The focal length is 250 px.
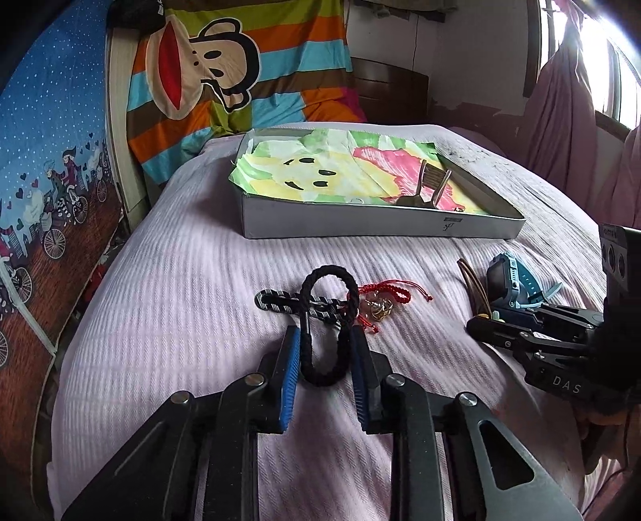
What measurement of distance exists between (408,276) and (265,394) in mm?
134

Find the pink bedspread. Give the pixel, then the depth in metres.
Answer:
(180, 313), 0.110 metres

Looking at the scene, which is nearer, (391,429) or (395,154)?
(391,429)

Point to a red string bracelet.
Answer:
(385, 299)

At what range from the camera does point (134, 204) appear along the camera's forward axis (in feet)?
3.288

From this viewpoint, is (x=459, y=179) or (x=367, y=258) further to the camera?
(x=459, y=179)

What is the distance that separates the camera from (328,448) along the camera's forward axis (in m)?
0.081

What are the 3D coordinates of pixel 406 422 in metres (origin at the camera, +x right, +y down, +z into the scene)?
(0.023, 0.042, 0.056)

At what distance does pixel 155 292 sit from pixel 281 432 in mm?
102

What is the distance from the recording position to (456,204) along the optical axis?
0.970 feet

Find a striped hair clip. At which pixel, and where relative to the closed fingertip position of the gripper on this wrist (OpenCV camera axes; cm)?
(281, 305), offset (-2.2, -1.5, 0.1)

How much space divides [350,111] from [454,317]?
133.7cm

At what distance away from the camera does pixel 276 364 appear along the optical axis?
0.087m

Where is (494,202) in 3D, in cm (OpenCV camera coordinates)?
(26.2, -10.3, 29.6)

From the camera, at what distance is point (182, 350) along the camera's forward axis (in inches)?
3.80

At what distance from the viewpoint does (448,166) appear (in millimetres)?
382

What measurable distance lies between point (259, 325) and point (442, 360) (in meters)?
0.103

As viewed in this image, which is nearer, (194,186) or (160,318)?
(160,318)

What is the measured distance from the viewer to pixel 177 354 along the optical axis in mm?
94

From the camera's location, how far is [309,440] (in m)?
0.082
